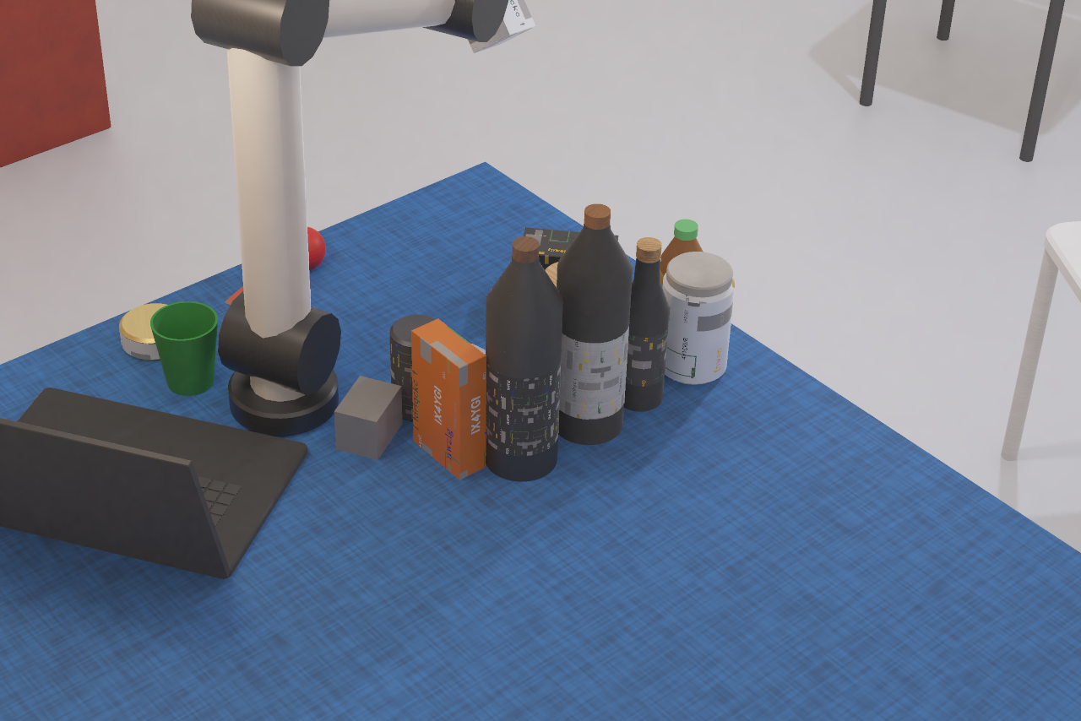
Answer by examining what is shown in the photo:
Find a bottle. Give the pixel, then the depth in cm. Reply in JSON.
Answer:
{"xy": [647, 330], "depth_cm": 240.0}

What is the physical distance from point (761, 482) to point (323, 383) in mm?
544

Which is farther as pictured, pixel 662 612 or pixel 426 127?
pixel 426 127

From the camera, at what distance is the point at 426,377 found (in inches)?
91.84

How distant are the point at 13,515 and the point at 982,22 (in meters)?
3.080

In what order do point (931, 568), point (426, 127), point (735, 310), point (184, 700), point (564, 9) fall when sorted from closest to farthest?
point (184, 700), point (931, 568), point (735, 310), point (426, 127), point (564, 9)

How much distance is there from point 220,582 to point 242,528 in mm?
79

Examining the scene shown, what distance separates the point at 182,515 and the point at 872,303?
1933mm

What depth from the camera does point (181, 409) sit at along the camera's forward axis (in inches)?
96.78

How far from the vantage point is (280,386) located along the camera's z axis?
2.406 metres

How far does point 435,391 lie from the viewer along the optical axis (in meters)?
2.328

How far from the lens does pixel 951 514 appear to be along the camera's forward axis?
7.663ft

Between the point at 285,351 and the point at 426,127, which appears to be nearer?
the point at 285,351

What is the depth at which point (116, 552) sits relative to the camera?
2.245m

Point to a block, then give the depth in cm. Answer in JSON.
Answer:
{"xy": [368, 417], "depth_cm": 236.1}

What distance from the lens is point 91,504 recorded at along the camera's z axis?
217.1cm

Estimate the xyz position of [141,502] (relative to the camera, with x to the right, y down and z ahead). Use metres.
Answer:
(-0.428, 0.153, 2.133)

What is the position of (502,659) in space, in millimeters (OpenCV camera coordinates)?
(-41, 321, 2132)

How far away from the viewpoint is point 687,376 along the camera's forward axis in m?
2.507
